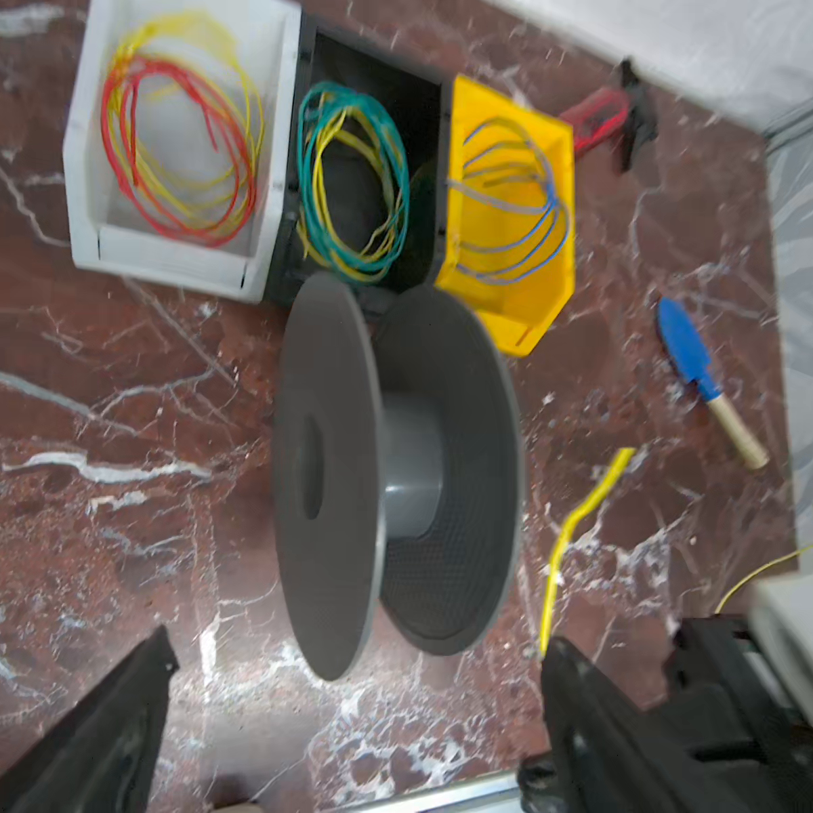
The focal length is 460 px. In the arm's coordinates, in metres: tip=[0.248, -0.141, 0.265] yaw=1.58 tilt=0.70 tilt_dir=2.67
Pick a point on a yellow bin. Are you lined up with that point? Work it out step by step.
Yellow bin: pixel (517, 309)
Going straight down, the gripper lands at: (219, 532)
Offset right in the image ≈ 0.257 m
Offset up in the image ≈ 0.180 m
Image right, in the arm's axes = (cos(yaw), sin(yaw)) = (cos(1.58), sin(1.58)) = (-0.009, 1.000)
Image up, in the arm's axes = (-sin(yaw), cos(yaw)) = (-1.000, -0.009)
Move = offset right × image right + offset up × image up = 0.257 × (-0.009, 1.000) + 0.180 × (-1.000, -0.009) = (-0.182, 0.255) m
Target = tip + move = (0.248, -0.141) + (-0.182, 0.255) = (0.066, 0.114) m
Length of the move = √((-0.182)² + 0.255²) = 0.313 m
Lined up (within 0.02 m)? 0.313 ≥ 0.02, so no
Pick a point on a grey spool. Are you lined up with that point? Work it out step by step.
Grey spool: pixel (368, 425)
Going straight down, the gripper lands at: (219, 532)
Offset right in the image ≈ 0.034 m
Offset up in the image ≈ 0.055 m
Image right, in the arm's axes = (cos(yaw), sin(yaw)) = (cos(1.58), sin(1.58)) = (-0.009, 1.000)
Image up, in the arm's axes = (-sin(yaw), cos(yaw)) = (-1.000, -0.009)
Move = offset right × image right + offset up × image up = 0.034 × (-0.009, 1.000) + 0.055 × (-1.000, -0.009) = (-0.055, 0.034) m
Target = tip + move = (0.248, -0.141) + (-0.055, 0.034) = (0.193, -0.107) m
Length of the move = √((-0.055)² + 0.034²) = 0.065 m
Lined up (within 0.02 m)? 0.065 ≥ 0.02, so no
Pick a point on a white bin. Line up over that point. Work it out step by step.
White bin: pixel (115, 241)
Going straight down, the gripper lands at: (219, 532)
Offset right in the image ≈ -0.074 m
Offset up in the image ≈ 0.175 m
Image right, in the arm's axes = (cos(yaw), sin(yaw)) = (cos(1.58), sin(1.58)) = (-0.009, 1.000)
Image up, in the arm's axes = (-sin(yaw), cos(yaw)) = (-1.000, -0.009)
Move = offset right × image right + offset up × image up = -0.074 × (-0.009, 1.000) + 0.175 × (-1.000, -0.009) = (-0.174, -0.076) m
Target = tip + move = (0.248, -0.141) + (-0.174, -0.076) = (0.074, -0.217) m
Length of the move = √((-0.174)² + (-0.076)²) = 0.190 m
Lined up before moving (within 0.02 m)? 0.190 ≥ 0.02, so no
